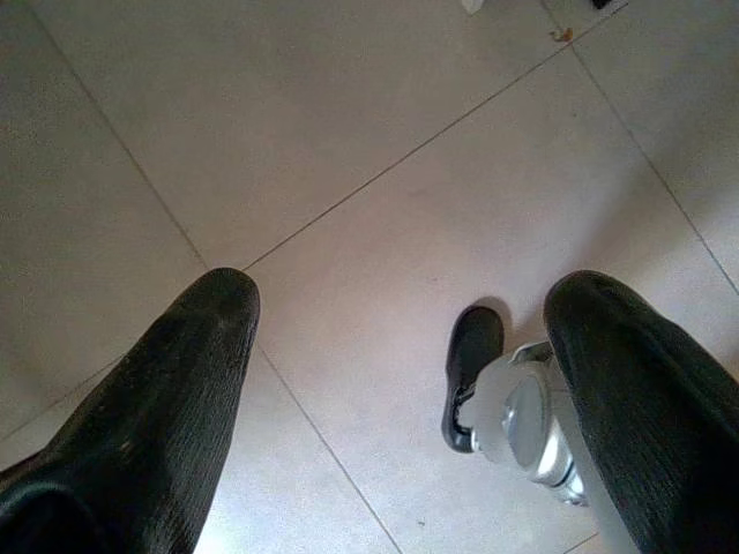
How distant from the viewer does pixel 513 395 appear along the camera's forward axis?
32.9cm

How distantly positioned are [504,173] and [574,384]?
0.551 metres

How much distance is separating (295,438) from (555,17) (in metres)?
0.647

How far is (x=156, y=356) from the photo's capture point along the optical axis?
68 mm

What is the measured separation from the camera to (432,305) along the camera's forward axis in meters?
0.618

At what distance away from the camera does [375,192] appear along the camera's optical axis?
0.612 metres

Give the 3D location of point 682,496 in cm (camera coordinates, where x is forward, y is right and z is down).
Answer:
(6.1, 4.0, 2.9)

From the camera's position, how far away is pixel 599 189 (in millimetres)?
599

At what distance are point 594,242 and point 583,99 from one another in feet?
0.602

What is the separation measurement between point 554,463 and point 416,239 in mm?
375

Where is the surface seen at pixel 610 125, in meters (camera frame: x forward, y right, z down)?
(0.596, 0.303, -0.192)

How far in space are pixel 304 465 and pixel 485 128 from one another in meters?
0.507

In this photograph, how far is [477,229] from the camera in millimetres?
608

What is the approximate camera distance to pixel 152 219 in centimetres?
62.9

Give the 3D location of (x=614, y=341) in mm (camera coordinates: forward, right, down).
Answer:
(77, 40, 11)

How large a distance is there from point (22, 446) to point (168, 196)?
0.406 metres

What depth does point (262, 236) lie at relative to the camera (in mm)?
622

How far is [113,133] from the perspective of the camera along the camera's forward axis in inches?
24.70
